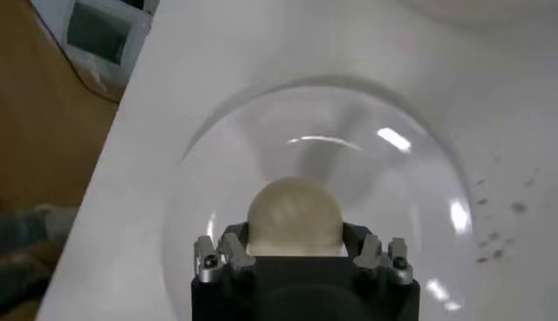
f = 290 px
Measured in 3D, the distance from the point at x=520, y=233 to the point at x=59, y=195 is 1358 mm.
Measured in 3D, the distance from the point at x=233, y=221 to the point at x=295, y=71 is 175 mm.
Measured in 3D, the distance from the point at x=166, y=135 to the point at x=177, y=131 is 12 mm.
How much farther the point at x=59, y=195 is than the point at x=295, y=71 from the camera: 778 mm.
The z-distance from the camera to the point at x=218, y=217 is 308 mm.
